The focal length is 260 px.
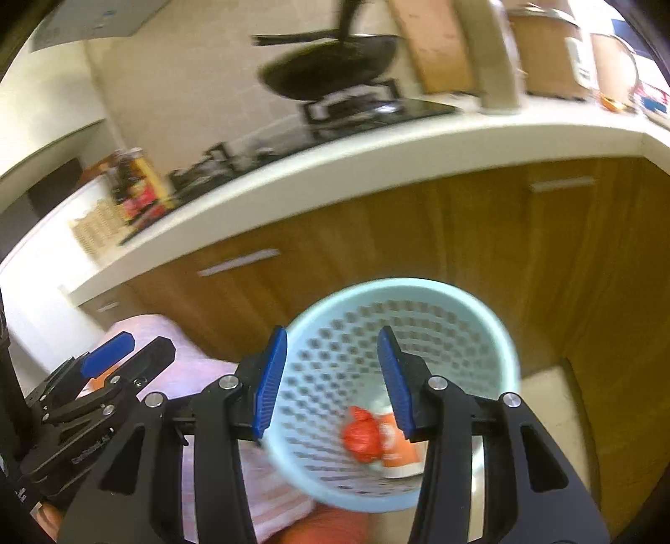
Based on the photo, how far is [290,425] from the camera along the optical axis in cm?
25.8

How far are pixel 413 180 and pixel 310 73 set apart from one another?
289 millimetres

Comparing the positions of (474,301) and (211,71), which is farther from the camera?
(211,71)

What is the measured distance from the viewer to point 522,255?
32.7 centimetres

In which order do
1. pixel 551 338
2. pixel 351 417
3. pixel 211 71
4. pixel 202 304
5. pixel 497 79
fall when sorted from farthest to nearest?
pixel 211 71, pixel 551 338, pixel 202 304, pixel 351 417, pixel 497 79

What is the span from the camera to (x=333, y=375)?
1.196 ft

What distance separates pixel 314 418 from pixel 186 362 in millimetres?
188

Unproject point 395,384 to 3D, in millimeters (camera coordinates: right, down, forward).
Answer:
(23, 41, 87)

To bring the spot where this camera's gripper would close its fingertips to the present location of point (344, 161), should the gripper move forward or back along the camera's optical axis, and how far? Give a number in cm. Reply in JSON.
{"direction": "forward", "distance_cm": 12.0}

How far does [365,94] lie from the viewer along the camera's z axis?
425 millimetres

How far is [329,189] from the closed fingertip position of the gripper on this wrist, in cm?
19.1

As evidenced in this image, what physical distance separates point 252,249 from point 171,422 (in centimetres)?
30.4

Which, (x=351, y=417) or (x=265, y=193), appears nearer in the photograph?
(x=265, y=193)

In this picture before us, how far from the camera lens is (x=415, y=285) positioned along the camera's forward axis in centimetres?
30.4

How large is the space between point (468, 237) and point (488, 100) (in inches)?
7.48

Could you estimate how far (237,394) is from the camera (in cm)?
7.5

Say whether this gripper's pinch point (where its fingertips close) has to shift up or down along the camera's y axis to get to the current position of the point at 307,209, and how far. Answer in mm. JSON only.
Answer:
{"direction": "up", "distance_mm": 110}

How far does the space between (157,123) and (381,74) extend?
0.844 meters

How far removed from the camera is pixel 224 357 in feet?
1.861

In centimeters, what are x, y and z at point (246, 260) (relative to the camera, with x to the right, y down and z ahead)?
(-12.5, -1.7, 35.2)

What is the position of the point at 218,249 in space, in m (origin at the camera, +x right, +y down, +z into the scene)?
(-0.169, -0.034, 0.349)

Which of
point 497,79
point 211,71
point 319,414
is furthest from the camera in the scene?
point 211,71

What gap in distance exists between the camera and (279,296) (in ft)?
1.344

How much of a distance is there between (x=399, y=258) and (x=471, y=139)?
0.187 meters

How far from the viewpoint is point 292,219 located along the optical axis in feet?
1.029

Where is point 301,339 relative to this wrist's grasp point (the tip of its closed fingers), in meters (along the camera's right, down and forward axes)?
(-0.042, 0.048, 0.188)

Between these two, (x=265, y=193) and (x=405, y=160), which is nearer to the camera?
(x=405, y=160)
